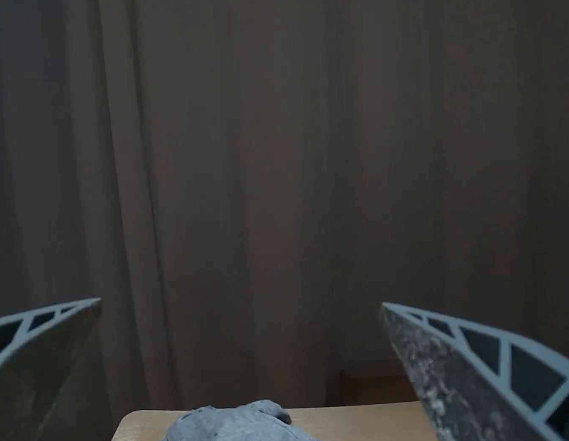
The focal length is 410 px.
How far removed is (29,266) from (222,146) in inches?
22.48

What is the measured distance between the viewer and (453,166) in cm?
96.9

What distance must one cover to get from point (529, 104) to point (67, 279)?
117.2cm

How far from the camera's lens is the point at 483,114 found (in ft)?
3.053

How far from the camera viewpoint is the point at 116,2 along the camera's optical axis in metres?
0.818

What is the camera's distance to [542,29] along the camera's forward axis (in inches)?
33.70

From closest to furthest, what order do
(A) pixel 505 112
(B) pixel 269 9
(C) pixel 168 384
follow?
1. (B) pixel 269 9
2. (A) pixel 505 112
3. (C) pixel 168 384

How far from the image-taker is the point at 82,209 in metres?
0.923

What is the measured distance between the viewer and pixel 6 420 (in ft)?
0.226

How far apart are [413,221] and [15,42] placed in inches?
41.34

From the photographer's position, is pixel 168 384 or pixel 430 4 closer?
pixel 430 4

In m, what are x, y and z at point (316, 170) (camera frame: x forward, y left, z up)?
(0.934, -0.075, 0.112)

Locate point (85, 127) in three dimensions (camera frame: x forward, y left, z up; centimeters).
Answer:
(87.9, 45.1, 20.9)

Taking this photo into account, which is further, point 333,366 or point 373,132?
point 333,366

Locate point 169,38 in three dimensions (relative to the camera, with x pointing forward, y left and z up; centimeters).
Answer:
(85.7, 25.1, 40.2)

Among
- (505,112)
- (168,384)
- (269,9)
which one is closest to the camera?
(269,9)

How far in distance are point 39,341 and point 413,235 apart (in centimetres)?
100.7

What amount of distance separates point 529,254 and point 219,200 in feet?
2.486

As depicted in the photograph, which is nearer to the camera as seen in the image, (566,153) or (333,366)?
(566,153)

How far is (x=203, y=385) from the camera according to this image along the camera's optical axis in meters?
1.015

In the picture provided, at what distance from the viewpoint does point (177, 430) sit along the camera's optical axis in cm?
34.5

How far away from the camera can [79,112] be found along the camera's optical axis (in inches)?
34.35

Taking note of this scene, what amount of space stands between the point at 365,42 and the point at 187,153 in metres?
0.473
